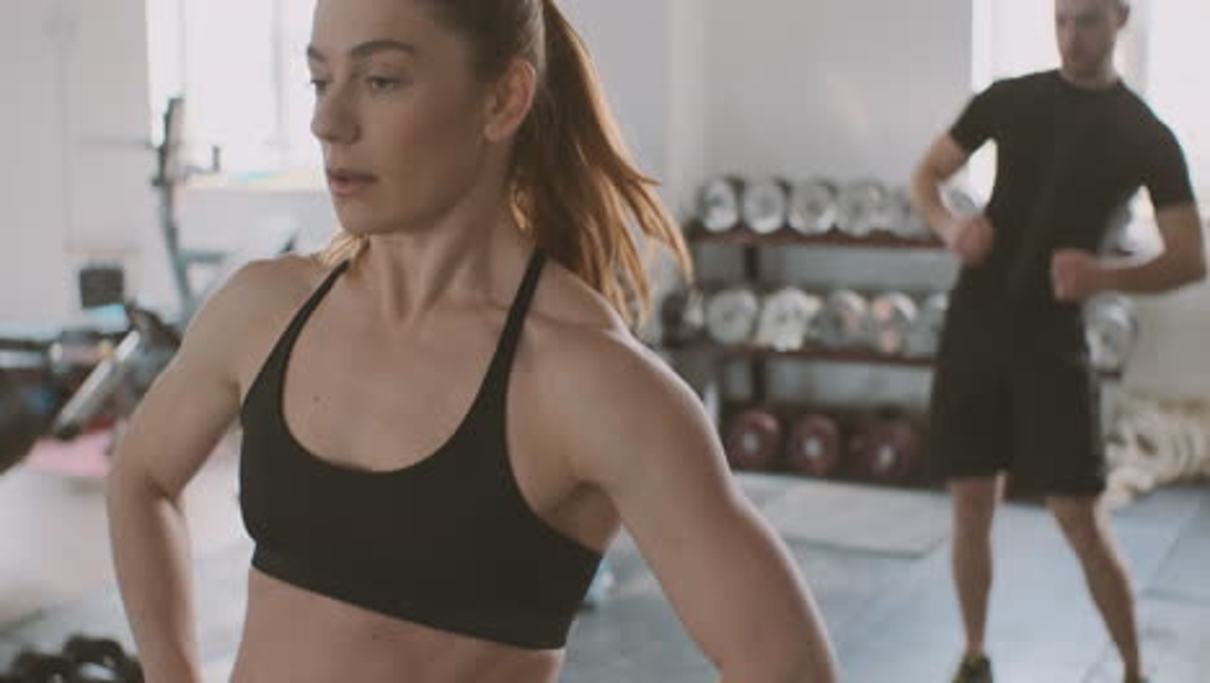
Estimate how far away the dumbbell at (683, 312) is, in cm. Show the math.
Edges: (682, 287), (682, 344)
True size ≈ 17.8 cm
Size in the image = 344 − 287 = 57 px
Focal length ≈ 1660 px
Depth = focal length × true size / size in the image = 1660 × 17.8 / 57 = 518.4 cm
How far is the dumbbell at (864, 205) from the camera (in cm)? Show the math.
Edges: (861, 180), (861, 236)
True size ≈ 17.5 cm
Size in the image = 236 − 180 = 56 px
Depth = focal length × true size / size in the image = 1660 × 17.5 / 56 = 518.8 cm
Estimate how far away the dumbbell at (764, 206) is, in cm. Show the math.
Edges: (763, 178), (763, 234)
True size ≈ 17.8 cm
Size in the image = 234 − 178 = 56 px
Depth = focal length × true size / size in the image = 1660 × 17.8 / 56 = 527.6 cm
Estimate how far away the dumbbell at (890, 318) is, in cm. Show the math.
Edges: (893, 291), (893, 353)
True size ≈ 19.3 cm
Size in the image = 353 − 291 = 62 px
Depth = focal length × true size / size in the image = 1660 × 19.3 / 62 = 516.7 cm
